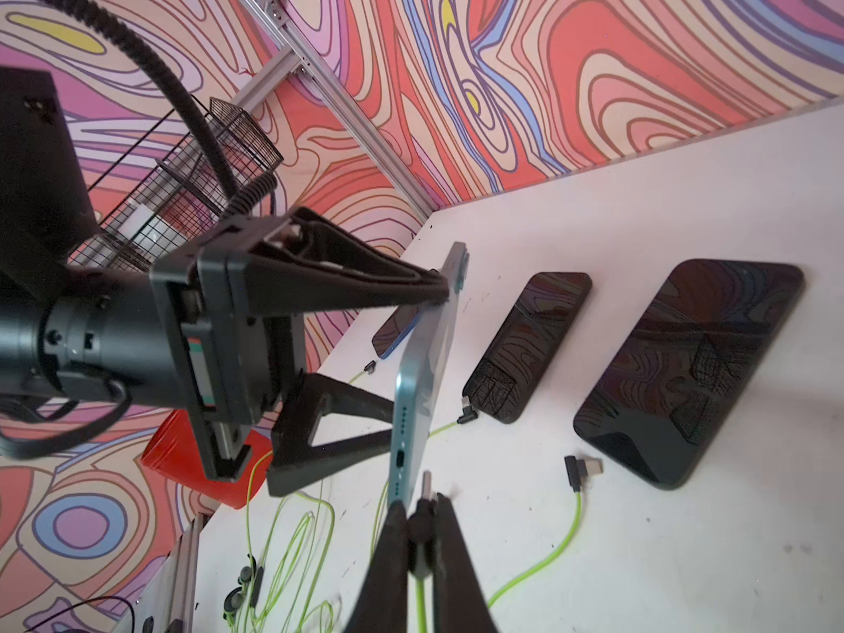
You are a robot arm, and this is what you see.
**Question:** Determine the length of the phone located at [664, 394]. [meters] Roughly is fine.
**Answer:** 0.15 meters

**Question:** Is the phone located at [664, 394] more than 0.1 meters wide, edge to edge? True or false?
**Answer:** false

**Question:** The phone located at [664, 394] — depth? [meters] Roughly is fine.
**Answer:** 0.22 meters

